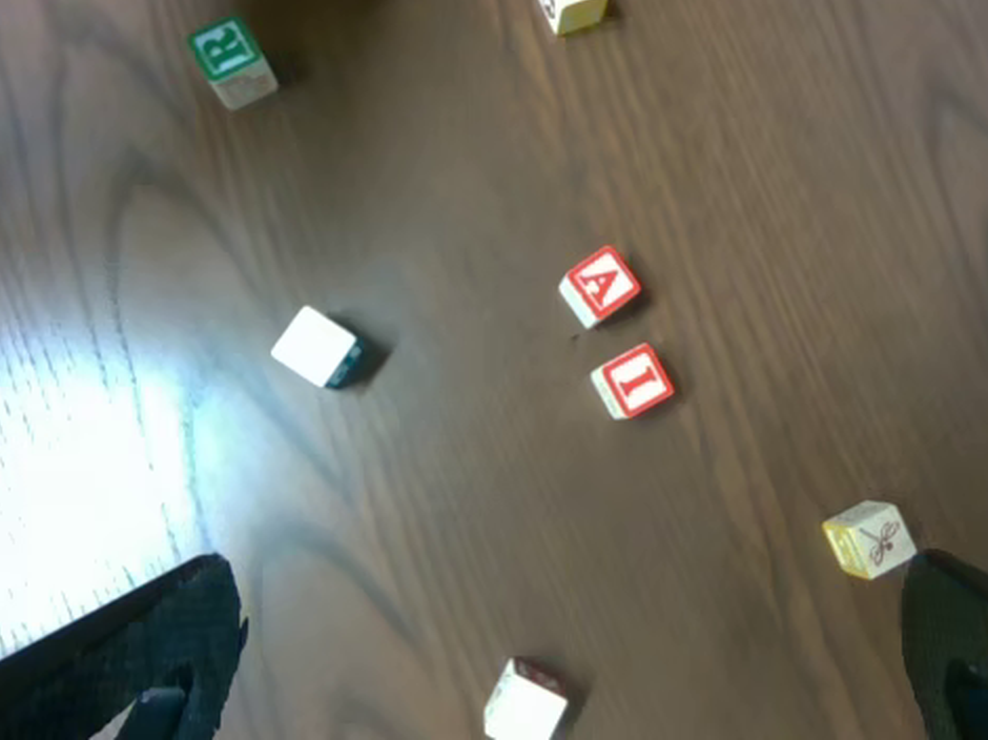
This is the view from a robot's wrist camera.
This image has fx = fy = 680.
(1) Quick one: lateral offset from the jaws to the block at (867,530)? (in mm) No need to be exact. Count right as positive.
Solution: 161
(2) Where's the cube at (633,383) relative to the claw, left or right?
Solution: right
(3) tcp to the block at (867,530) along the approach axis, how far
(in mm) No need to be exact.
Solution: 218
